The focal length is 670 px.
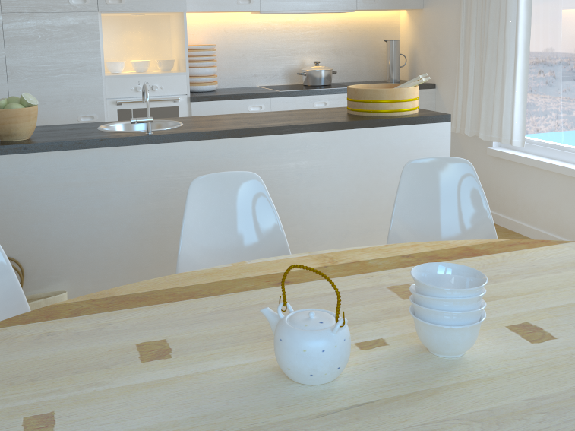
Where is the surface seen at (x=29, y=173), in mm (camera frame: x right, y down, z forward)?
(-1072, -173, 2777)

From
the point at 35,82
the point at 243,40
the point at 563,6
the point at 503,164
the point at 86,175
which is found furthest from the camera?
the point at 243,40

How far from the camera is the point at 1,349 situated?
4.77 feet

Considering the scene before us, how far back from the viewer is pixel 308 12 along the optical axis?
16.7 feet

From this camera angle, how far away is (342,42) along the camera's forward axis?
5.63 meters

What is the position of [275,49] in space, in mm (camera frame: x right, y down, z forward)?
(-100, -1371, 5442)

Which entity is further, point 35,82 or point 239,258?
point 35,82

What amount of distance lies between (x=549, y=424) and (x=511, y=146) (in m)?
3.78

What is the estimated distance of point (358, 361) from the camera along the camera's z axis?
4.50 feet

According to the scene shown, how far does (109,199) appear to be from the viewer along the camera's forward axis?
9.57ft

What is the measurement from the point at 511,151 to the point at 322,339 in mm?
3699

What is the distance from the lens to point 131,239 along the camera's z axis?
299 centimetres

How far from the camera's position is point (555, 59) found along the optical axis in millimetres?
4189

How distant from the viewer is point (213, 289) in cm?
176

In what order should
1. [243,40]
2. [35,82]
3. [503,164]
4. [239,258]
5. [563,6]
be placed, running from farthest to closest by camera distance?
[243,40] > [503,164] > [35,82] > [563,6] > [239,258]

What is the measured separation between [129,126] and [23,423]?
2.35 m

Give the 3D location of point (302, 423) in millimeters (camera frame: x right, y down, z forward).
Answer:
(25, 344, 1170)

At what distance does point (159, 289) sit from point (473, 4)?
3687 mm

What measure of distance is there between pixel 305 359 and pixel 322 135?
6.68ft

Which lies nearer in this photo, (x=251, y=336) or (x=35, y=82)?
(x=251, y=336)

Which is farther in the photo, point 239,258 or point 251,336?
point 239,258

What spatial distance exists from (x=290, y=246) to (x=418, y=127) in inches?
34.3

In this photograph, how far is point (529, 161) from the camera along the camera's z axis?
4.35 metres
